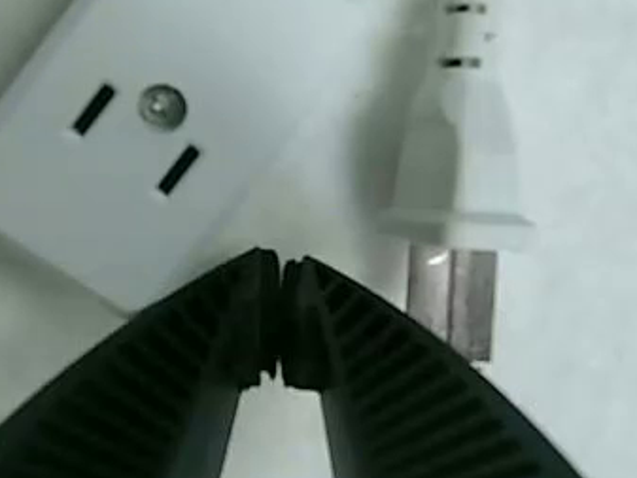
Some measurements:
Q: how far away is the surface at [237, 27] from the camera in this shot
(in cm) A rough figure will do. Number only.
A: 10
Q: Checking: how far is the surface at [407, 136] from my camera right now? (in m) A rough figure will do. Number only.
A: 0.12
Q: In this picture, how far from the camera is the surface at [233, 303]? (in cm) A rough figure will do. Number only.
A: 11
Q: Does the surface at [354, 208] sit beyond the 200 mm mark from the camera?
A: no
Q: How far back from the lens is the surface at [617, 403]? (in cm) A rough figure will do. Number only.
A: 14
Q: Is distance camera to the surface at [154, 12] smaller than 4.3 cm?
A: no
